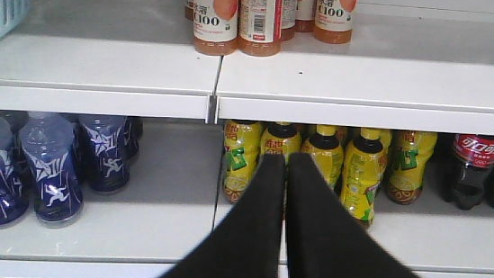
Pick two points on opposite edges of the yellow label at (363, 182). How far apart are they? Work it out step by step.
True span ≈ 5.4 cm
Endpoints: (343, 178), (377, 186)
Span in the image = √((377 − 343)² + (186 − 178)²) = 35 px
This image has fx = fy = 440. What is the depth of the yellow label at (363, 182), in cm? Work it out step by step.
Distance = focal length × true span ÷ span in the image = 440 × 5.4 ÷ 35 = 67.9 cm
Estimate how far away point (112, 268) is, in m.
0.672
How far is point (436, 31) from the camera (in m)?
0.810
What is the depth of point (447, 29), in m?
0.829
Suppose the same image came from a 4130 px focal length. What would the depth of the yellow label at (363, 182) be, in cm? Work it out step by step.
Distance = focal length × true span ÷ span in the image = 4130 × 5.4 ÷ 35 = 637.2 cm
